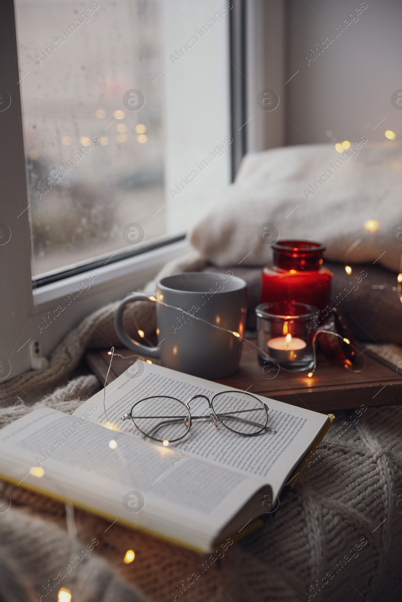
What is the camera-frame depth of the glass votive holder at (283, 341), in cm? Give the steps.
Edge pixels: (292, 302), (292, 370)
Physical size parallel to the image plane ≈ 9.8 cm
Size in pixels = 370 - 302 = 68 px
Focal length ≈ 460 px
Distance from the camera = focal length × physical size / size in pixels = 460 × 9.8 / 68 = 66.3 cm
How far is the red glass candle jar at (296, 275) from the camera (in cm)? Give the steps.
Edge pixels: (262, 274), (332, 274)
Physical size parallel to the image plane ≈ 11.1 cm
Size in pixels = 332 - 262 = 70 px
Distance from the camera = focal length × physical size / size in pixels = 460 × 11.1 / 70 = 72.9 cm
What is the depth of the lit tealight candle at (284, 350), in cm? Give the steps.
Edge pixels: (266, 344), (306, 344)
Physical size parallel to the image plane ≈ 5.7 cm
Size in pixels = 306 - 266 = 40 px
Distance from the camera = focal length × physical size / size in pixels = 460 × 5.7 / 40 = 65.5 cm
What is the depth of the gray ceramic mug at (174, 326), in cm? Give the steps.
Edge pixels: (113, 323), (245, 323)
Physical size parallel to the image plane ≈ 17.9 cm
Size in pixels = 245 - 113 = 132 px
Distance from the camera = focal length × physical size / size in pixels = 460 × 17.9 / 132 = 62.4 cm
